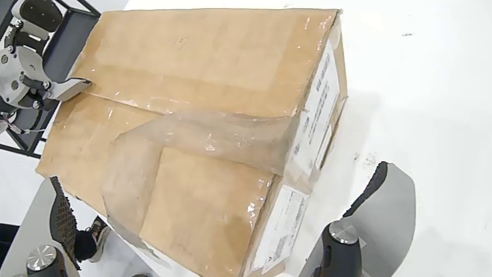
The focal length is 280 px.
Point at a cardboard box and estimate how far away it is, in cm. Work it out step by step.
Position in the image: (198, 135)
Opposite edges: (149, 250), (236, 10)
Apparent size = sqrt((236 - 149)**2 + (250 - 10)**2) = 255 px
True size ~ 24.2 cm
Depth = focal length * true size / apparent size = 280 * 24.2 / 255 = 26.6 cm
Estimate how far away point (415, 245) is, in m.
0.278
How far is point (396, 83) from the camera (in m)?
0.326
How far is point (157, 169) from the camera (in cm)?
27.1
